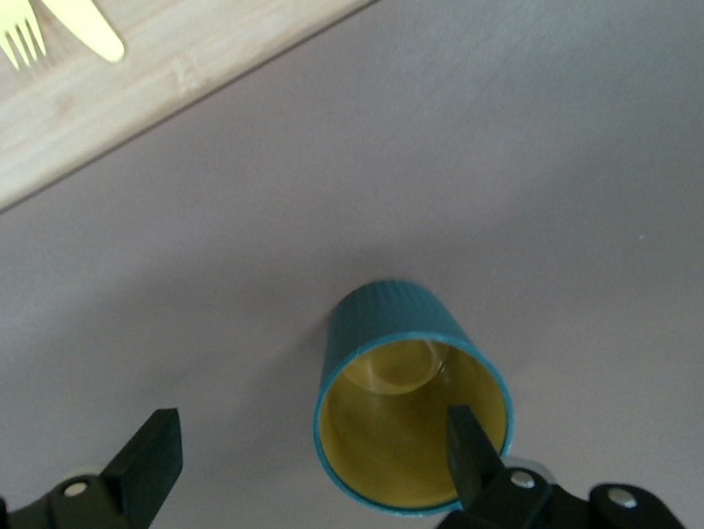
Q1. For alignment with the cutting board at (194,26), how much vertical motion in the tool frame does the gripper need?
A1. 16.4 cm up.

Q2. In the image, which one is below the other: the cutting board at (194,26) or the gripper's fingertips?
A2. The gripper's fingertips.

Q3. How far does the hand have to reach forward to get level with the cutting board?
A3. 8.4 cm.

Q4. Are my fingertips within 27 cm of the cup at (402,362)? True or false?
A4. True.

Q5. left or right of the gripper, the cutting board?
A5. Left.

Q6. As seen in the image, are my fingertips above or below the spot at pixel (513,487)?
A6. Above.

